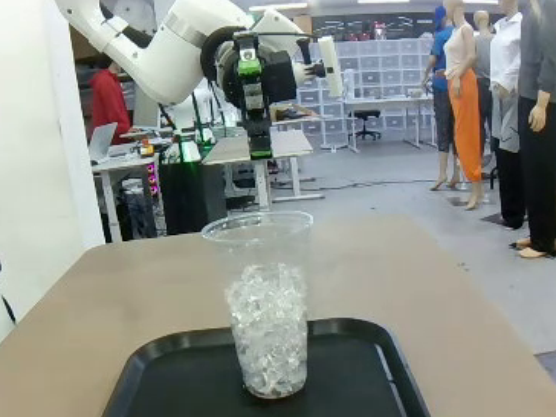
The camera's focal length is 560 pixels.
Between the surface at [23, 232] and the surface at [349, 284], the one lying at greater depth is the surface at [23, 232].
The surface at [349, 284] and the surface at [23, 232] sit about 1.52 m from each other.
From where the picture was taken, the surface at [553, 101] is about 2.83 m away.
